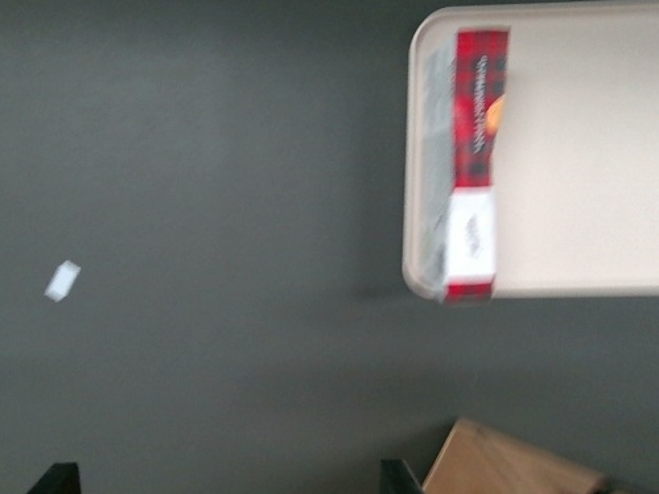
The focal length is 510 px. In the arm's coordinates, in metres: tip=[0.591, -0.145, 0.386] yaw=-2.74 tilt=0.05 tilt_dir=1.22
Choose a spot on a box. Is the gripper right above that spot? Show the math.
Box: at (474, 161)
Spot straight below the gripper: (261, 278)
Offset right in the image ≈ 0.182 m
Offset up in the image ≈ 0.109 m
Image right, in the arm's axes = (cos(yaw), sin(yaw)) = (cos(-2.74), sin(-2.74)) = (-0.920, -0.391)
Image up, in the arm's axes = (-sin(yaw), cos(yaw)) = (0.391, -0.920)
Move = offset right × image right + offset up × image up = 0.182 × (-0.920, -0.391) + 0.109 × (0.391, -0.920) = (-0.125, -0.171) m
Goal = tip + move = (0.591, -0.145) + (-0.125, -0.171) = (0.466, -0.316) m
Length of the move = √((-0.125)² + (-0.171)²) = 0.212 m
Lined up (within 0.02 m)? 0.212 ≥ 0.02, so no
